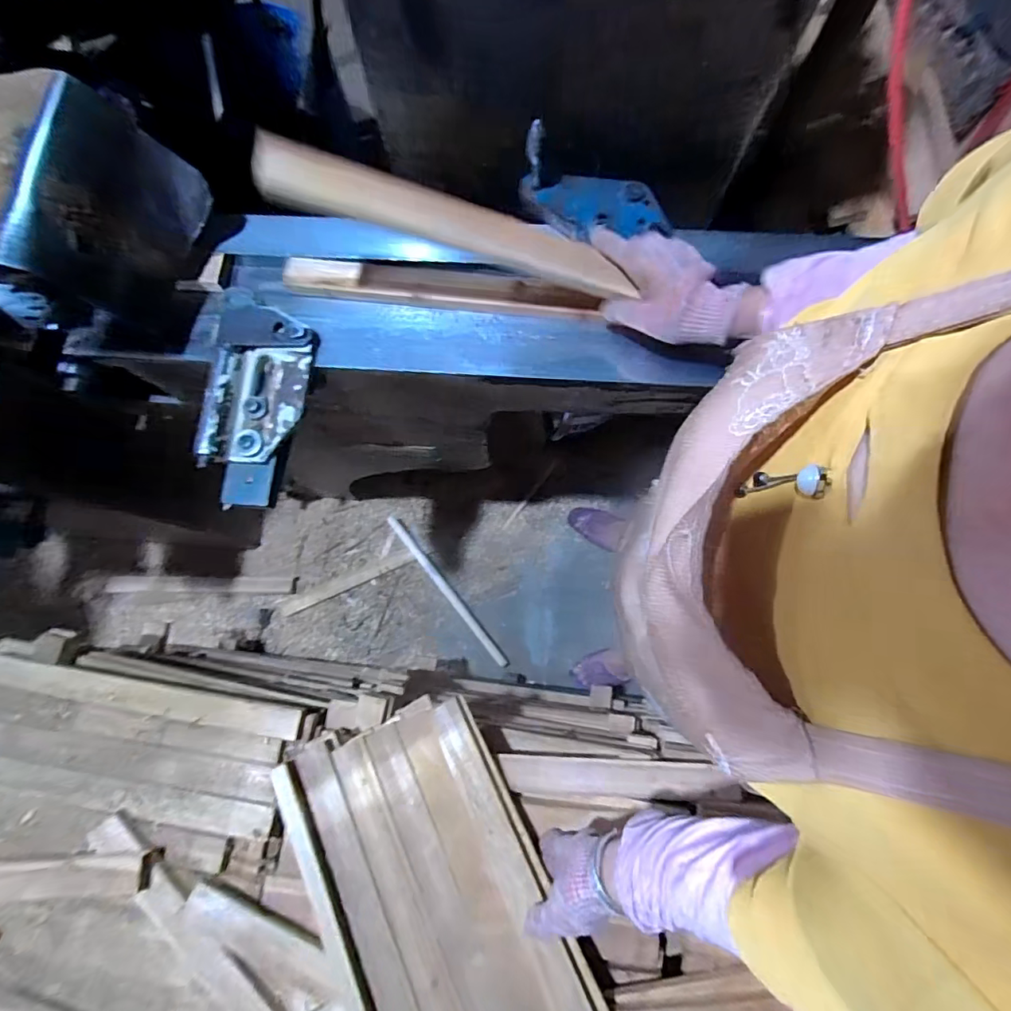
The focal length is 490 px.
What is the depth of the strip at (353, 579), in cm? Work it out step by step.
Edge pixels: (278, 613), (410, 555)
Actual size ≈ 39.0 cm
Apparent size = sqrt((410 - 278)^2 + (613 - 555)^2) = 144 px
Distance from the camera = focal length * actual size / apparent size = 490 * 39.0 / 144 = 132.7 cm
